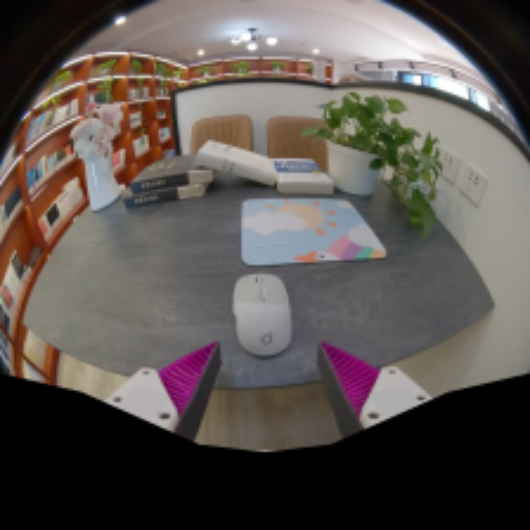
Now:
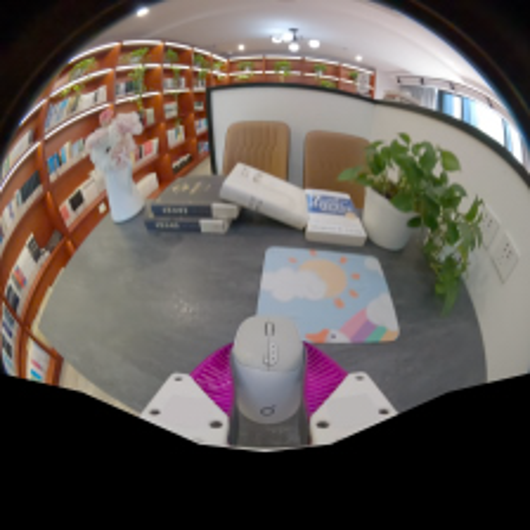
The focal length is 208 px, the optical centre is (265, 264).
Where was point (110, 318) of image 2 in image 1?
[93, 283]
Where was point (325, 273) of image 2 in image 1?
[301, 212]
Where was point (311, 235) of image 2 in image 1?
[282, 187]
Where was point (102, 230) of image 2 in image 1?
[83, 219]
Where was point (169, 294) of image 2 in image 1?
[152, 248]
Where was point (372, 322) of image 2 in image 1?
[357, 244]
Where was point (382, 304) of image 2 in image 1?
[361, 231]
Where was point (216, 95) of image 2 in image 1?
[180, 97]
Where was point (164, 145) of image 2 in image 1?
[131, 155]
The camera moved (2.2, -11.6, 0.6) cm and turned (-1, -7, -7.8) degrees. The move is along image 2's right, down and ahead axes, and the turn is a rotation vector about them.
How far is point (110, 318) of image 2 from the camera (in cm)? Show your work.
In image 1: (93, 283)
Lens distortion: too large to triangulate
Depth by eye ≈ 30.7 cm
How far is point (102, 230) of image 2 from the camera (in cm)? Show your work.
In image 1: (83, 219)
Lens distortion: too large to triangulate
Depth by eye ≈ 51.2 cm
